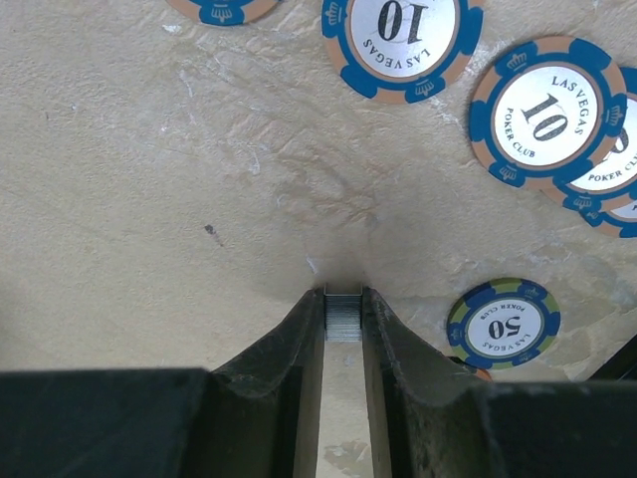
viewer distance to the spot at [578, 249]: 13.6 cm.
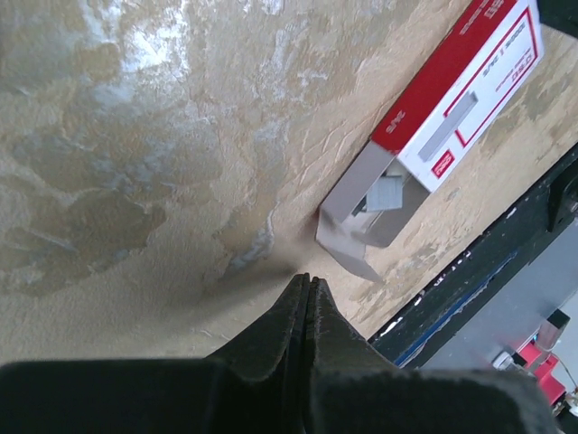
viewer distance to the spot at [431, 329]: 28.4 cm.
